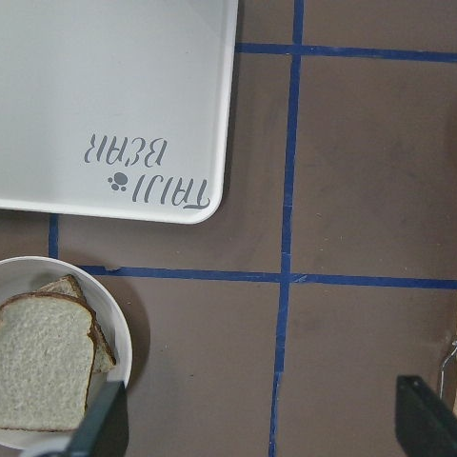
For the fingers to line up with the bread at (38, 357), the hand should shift 0.195 meters to the left.
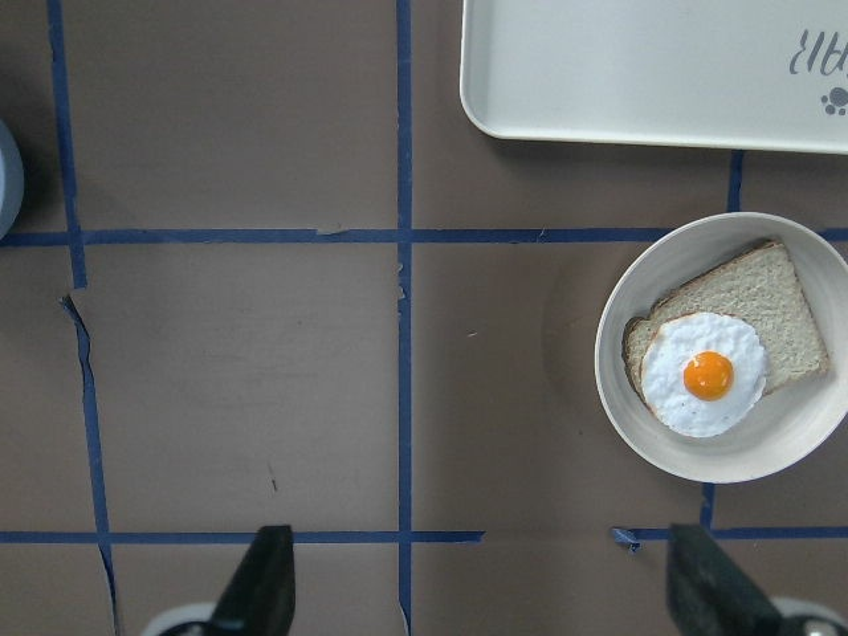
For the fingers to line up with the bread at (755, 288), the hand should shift 0.221 meters to the right.
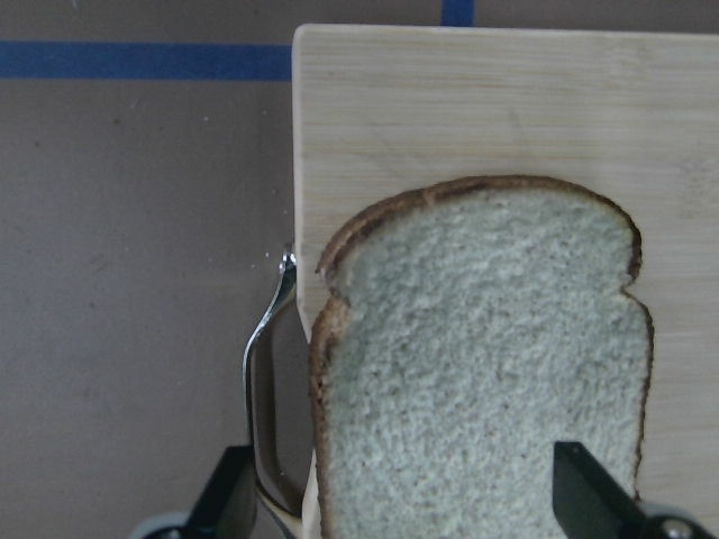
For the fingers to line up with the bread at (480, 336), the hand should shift 0.023 meters to the right.
